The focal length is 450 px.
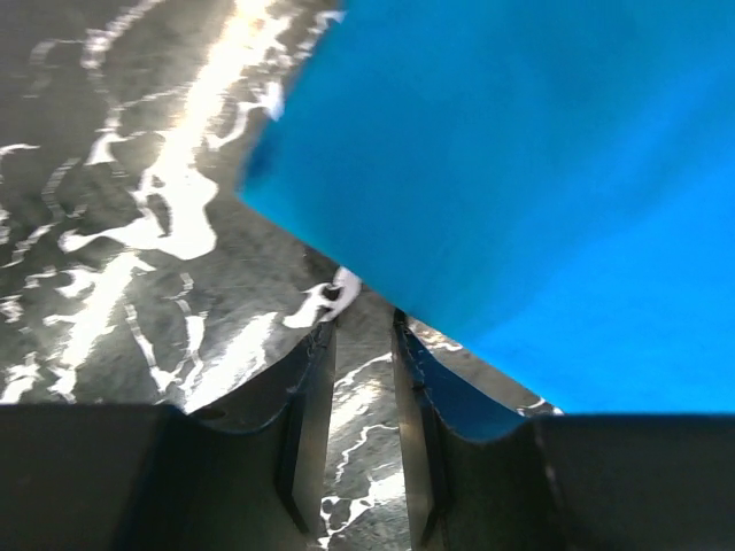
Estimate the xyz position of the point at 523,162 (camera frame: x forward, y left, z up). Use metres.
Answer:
(0.115, -0.040, 0.030)

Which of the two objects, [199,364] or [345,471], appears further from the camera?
[345,471]

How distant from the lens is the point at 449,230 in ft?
0.418

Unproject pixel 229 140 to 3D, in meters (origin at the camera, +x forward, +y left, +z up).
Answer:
(0.118, 0.037, 0.037)

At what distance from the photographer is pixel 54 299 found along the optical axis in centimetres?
15.3

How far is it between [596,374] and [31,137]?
0.189 m

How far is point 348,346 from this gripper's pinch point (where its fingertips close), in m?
0.011

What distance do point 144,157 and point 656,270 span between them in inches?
5.88

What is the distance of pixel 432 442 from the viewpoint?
0.223ft

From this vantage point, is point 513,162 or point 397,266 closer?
point 513,162

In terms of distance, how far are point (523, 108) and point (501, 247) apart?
39 millimetres

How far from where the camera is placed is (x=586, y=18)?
0.318 ft

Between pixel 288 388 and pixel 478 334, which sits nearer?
pixel 288 388

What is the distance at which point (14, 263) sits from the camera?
14.5cm

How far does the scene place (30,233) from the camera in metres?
0.137

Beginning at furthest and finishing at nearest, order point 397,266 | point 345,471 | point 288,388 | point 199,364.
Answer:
point 345,471, point 199,364, point 397,266, point 288,388

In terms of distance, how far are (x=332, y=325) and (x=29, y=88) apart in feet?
0.337

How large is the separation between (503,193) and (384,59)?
0.151ft

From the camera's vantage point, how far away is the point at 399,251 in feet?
0.438

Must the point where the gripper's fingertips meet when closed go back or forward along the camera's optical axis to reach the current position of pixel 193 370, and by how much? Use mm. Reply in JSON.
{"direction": "forward", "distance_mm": 20}

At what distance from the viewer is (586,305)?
139mm

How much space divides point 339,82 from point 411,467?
9.1 cm

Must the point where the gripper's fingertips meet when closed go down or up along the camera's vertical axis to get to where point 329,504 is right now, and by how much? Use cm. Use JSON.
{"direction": "down", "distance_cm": 9.2}

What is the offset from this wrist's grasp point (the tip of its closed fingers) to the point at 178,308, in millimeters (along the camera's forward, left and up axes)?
(3, 63, 10)

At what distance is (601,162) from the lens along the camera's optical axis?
4.49 inches

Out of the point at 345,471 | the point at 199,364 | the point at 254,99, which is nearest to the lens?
the point at 254,99

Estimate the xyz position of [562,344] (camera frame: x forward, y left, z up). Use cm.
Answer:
(14.9, -6.5, -2.2)
